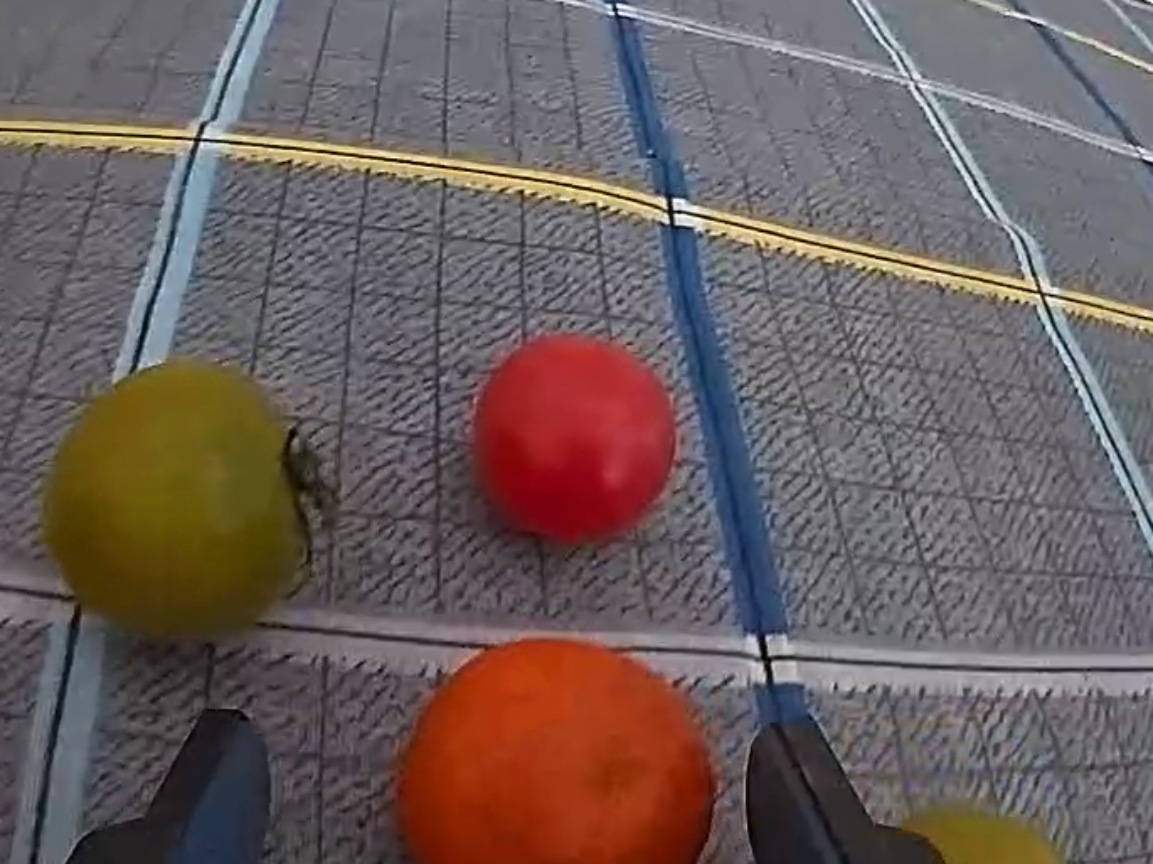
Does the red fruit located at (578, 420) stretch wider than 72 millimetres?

No.

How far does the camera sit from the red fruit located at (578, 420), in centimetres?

The camera is separated from the red fruit located at (578, 420) by 14.8 centimetres.

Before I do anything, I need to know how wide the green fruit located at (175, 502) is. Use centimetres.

To fit around the green fruit located at (175, 502), the fingers should spread 3.4 centimetres.

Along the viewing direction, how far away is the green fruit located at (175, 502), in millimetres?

Measured from the camera, the green fruit located at (175, 502) is 119 millimetres away.

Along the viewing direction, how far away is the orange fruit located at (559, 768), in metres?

Seen from the camera, the orange fruit located at (559, 768) lies at a depth of 0.097 metres.

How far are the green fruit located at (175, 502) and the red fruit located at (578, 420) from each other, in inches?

A string stretched from the green fruit located at (175, 502) to the red fruit located at (578, 420) would measure 2.3 inches.

